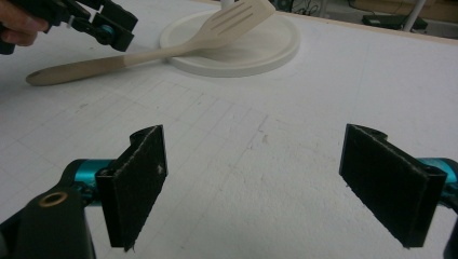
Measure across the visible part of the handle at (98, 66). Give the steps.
Real size ≈ 19.7 cm
Edges: (27, 81), (189, 48)
Size in pixels = sqrt((189 - 27)^2 + (81 - 48)^2) = 165 px
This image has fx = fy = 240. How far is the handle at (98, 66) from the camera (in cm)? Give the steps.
Depth = focal length * real size / size in pixels = 240 * 19.7 / 165 = 28.7 cm
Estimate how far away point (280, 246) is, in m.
0.149
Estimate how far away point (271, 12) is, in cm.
26.6
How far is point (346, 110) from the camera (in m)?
0.238
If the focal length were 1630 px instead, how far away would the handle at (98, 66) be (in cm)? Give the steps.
Depth = focal length * real size / size in pixels = 1630 * 19.7 / 165 = 194.6 cm
